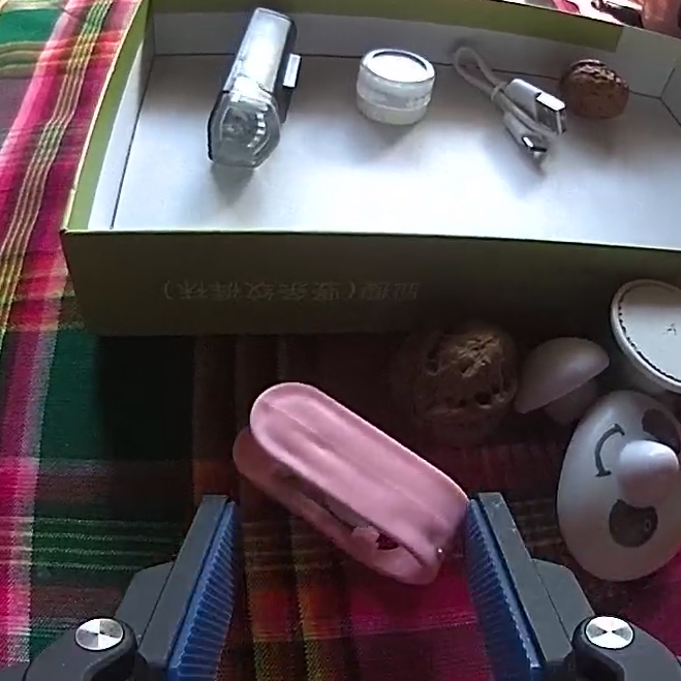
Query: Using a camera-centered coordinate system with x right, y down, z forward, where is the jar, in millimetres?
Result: (16, -92, 207)
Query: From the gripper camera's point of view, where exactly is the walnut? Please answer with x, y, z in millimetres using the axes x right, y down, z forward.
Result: (23, 5, 131)
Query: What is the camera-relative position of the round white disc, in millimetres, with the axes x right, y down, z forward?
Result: (77, -4, 139)
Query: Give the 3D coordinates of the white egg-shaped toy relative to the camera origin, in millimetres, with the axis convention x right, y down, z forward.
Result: (60, 29, 125)
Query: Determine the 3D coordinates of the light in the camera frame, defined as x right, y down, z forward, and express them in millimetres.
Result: (-29, -73, 175)
